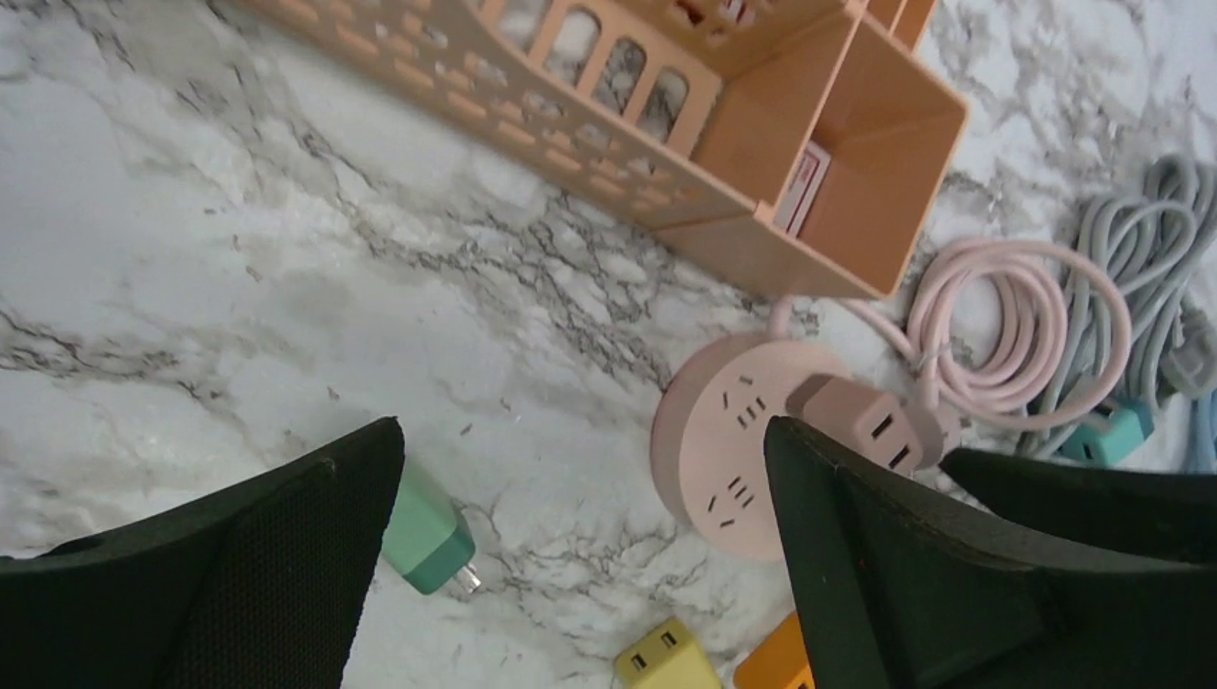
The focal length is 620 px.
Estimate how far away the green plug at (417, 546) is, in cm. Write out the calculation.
Real span ≈ 2.9 cm
Endpoints: (395, 568), (456, 510)
Span in pixels = sqrt((456 - 395)^2 + (568 - 510)^2) = 84 px
Distance from the camera = focal length * real span / span in pixels = 620 * 2.9 / 84 = 21.4 cm
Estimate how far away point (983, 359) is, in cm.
37.8
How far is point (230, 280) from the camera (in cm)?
23.1
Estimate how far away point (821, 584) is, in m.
0.113
